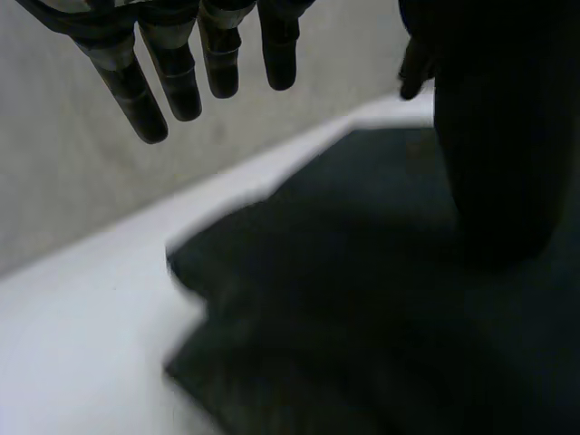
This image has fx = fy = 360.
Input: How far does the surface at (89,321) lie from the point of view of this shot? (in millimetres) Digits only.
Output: 383
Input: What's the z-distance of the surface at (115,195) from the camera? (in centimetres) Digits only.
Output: 57.6
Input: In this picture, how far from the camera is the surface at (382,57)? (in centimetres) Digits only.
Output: 88.4
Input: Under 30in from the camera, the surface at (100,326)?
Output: yes
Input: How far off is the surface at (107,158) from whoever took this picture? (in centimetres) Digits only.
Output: 56.1
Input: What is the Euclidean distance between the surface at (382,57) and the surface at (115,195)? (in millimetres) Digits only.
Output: 703
